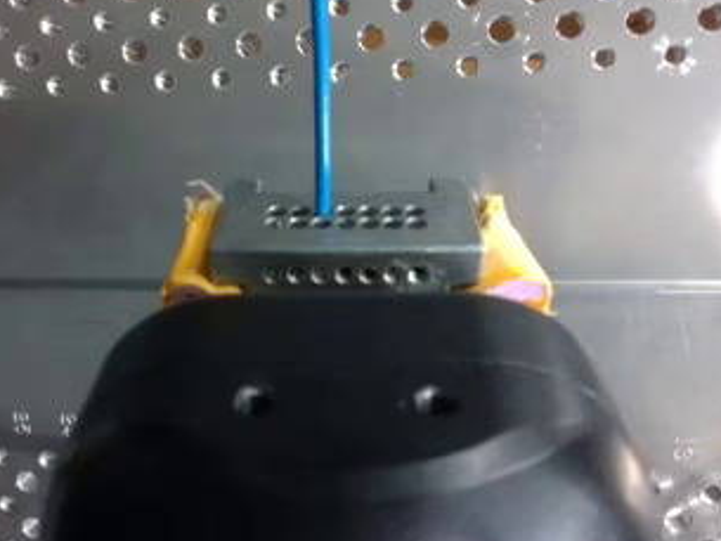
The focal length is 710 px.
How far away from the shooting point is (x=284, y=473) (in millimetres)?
66

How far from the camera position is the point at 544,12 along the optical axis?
218mm

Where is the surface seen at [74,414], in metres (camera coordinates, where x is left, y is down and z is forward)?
(0.109, 0.055, 0.265)

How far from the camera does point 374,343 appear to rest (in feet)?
0.27

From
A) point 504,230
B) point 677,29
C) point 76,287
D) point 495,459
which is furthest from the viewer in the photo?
point 76,287

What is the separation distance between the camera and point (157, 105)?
239mm

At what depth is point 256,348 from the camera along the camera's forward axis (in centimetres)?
8.0

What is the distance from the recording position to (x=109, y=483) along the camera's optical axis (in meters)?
0.07

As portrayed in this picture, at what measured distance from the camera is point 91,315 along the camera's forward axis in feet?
0.84

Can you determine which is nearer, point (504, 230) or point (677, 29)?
point (504, 230)

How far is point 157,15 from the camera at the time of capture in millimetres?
233

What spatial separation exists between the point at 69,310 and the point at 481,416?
22.1 centimetres

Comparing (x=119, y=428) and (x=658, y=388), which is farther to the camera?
(x=658, y=388)

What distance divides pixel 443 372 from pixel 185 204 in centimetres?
18.4

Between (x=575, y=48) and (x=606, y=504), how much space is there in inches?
7.00

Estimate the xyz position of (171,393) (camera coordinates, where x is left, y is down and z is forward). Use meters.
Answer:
(0.020, 0.013, 0.074)

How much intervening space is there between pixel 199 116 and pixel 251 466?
7.47 inches

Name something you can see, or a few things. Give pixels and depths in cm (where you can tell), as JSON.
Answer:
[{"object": "blue cable", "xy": [322, 90]}, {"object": "grey connector", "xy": [343, 225], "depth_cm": 11.9}]
